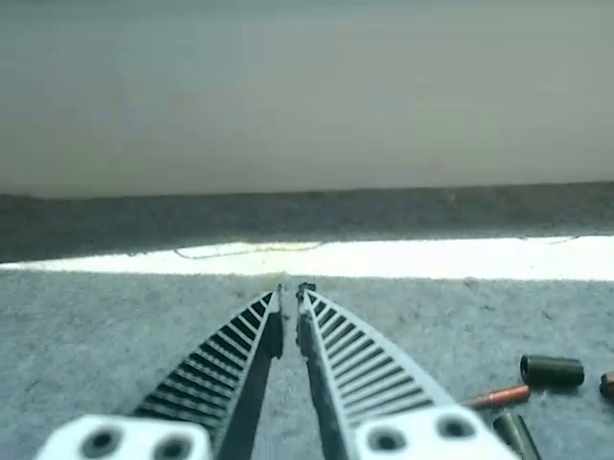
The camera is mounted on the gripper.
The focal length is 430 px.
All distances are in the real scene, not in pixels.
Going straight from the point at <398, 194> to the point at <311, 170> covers 10.8 cm.
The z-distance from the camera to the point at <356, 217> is 47.8 cm.
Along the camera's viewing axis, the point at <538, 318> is 34.0 cm out.
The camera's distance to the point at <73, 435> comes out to 7.4 cm.
